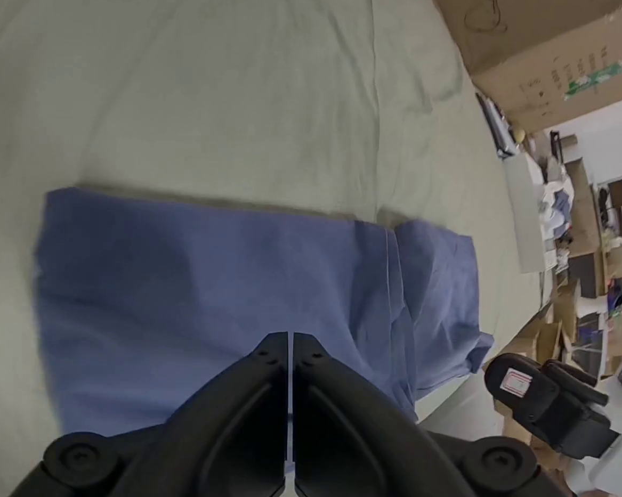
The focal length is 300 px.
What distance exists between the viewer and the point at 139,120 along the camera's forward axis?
15.1cm

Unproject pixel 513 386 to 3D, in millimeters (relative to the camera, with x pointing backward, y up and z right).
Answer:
(-181, -108, 149)

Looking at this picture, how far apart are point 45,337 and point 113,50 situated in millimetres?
177

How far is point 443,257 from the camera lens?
27.7 centimetres

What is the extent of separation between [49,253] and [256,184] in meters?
0.135

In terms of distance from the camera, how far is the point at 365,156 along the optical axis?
0.896ft

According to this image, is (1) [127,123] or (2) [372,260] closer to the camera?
(1) [127,123]

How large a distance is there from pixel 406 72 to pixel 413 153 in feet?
0.451

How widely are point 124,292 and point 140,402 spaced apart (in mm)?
62

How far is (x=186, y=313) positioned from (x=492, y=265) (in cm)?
48.3

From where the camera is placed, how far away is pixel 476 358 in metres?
0.310

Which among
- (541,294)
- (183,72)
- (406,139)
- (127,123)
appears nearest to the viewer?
(127,123)

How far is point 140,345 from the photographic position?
13.9 cm

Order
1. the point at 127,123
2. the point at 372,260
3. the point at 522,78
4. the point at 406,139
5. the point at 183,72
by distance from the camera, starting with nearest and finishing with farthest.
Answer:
1. the point at 127,123
2. the point at 183,72
3. the point at 372,260
4. the point at 406,139
5. the point at 522,78

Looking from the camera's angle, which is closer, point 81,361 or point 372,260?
point 81,361

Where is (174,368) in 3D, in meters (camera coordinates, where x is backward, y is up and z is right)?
(-0.149, -0.068, -0.073)

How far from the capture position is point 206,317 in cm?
16.4

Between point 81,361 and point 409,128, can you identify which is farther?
point 409,128

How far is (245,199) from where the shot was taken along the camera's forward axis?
0.192 m

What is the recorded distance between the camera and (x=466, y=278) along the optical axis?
12.51 inches

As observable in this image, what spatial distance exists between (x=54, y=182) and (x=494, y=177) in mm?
676

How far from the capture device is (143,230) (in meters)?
0.145

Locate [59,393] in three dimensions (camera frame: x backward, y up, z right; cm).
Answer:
(-11.0, -8.1, -12.5)
